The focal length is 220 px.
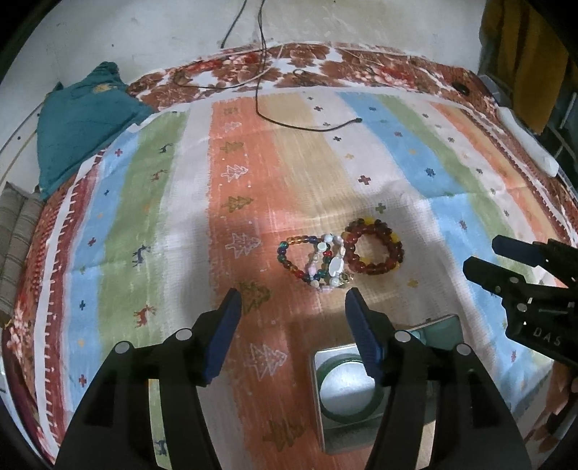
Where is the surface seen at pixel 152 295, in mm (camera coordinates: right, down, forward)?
(-170, 68, 223)

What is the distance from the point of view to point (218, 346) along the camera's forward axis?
0.079 m

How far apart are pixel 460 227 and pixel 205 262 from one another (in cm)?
37.1

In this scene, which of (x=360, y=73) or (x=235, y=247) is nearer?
(x=235, y=247)

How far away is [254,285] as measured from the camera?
0.236 meters

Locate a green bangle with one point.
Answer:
(346,408)

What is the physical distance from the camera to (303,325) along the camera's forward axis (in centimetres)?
21.6

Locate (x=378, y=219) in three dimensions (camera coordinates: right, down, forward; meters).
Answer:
(0.113, -0.026, 0.282)

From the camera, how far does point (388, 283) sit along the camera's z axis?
0.242 m

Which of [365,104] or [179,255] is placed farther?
[365,104]

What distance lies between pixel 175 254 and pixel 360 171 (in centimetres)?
29.5

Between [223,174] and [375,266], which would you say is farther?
[223,174]

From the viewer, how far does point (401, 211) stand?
28.9 centimetres

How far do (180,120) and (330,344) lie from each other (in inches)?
20.61

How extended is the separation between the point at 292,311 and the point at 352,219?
0.141 metres

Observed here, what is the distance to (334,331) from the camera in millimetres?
214

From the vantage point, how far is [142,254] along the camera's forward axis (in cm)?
24.7

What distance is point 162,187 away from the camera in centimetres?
30.9
